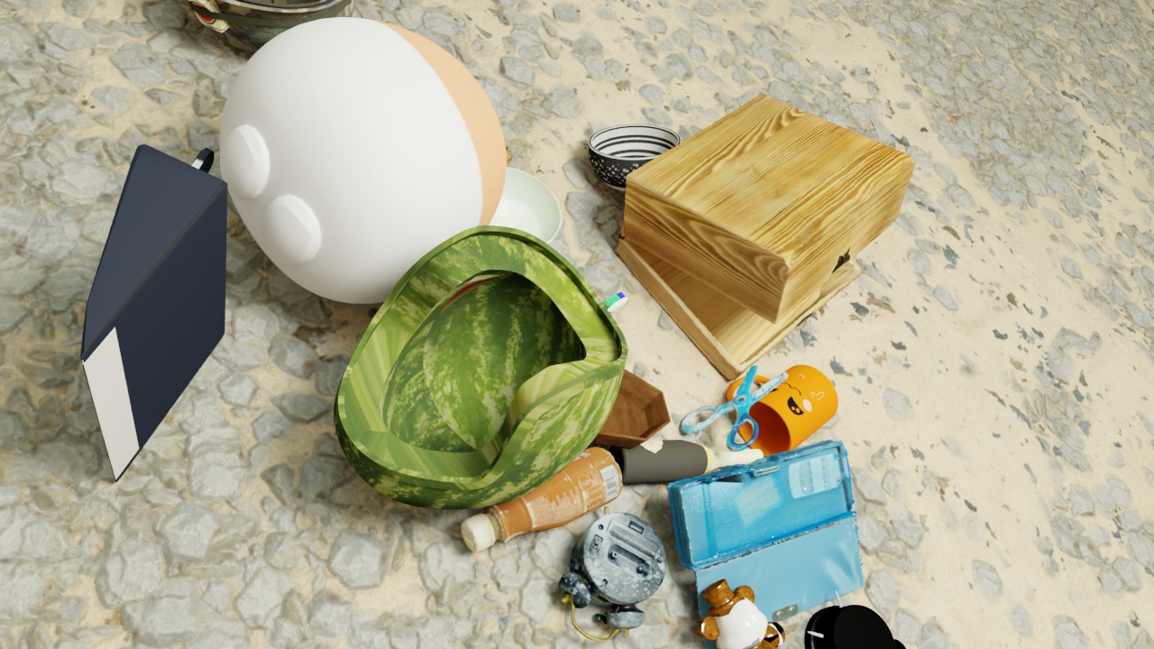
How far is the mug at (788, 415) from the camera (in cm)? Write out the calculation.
Endpoints: (752, 444), (838, 398)
Physical span ≈ 11.6 cm
Apparent span = √((838 - 752)² + (444 - 398)²) = 98 px
Focal length ≈ 830 px
Depth = focal length × physical span / apparent span = 830 × 11.6 / 98 = 98.2 cm
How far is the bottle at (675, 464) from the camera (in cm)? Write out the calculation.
Endpoints: (620, 472), (762, 452)
Physical span ≈ 15.7 cm
Apparent span = √((762 - 620)² + (472 - 452)²) = 143 px
Depth = focal length × physical span / apparent span = 830 × 15.7 / 143 = 91.1 cm
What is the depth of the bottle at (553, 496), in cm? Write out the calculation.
Endpoints: (470, 550), (618, 464)
Physical span ≈ 16.8 cm
Apparent span = √((618 - 470)² + (550 - 464)²) = 171 px
Depth = focal length × physical span / apparent span = 830 × 16.8 / 171 = 81.5 cm
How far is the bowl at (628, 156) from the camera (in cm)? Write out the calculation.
Endpoints: (587, 143), (679, 143)
Physical span ≈ 12.1 cm
Apparent span = 679 - 587 = 92 px
Depth = focal length × physical span / apparent span = 830 × 12.1 / 92 = 109.2 cm
